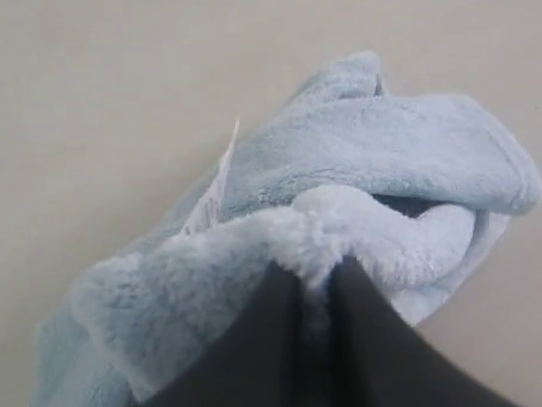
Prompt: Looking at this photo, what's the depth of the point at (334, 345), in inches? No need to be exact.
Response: 4 inches

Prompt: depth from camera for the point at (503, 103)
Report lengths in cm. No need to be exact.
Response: 44 centimeters

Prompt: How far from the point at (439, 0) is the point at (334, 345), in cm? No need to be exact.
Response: 45 centimeters

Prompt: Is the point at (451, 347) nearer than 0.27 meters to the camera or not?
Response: no

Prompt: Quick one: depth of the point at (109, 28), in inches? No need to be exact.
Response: 20 inches

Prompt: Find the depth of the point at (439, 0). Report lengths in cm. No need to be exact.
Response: 49 centimeters

